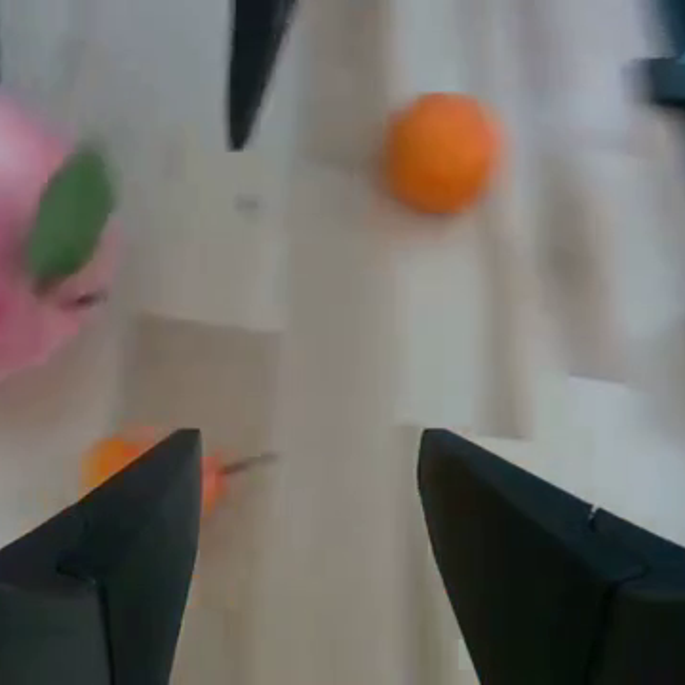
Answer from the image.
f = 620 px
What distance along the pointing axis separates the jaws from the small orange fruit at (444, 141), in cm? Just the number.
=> 13.4
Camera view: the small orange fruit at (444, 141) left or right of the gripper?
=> right
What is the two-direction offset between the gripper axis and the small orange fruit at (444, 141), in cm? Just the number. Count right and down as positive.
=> [5.3, -5.0]
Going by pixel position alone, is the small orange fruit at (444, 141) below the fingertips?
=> no
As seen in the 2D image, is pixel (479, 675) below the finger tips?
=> yes
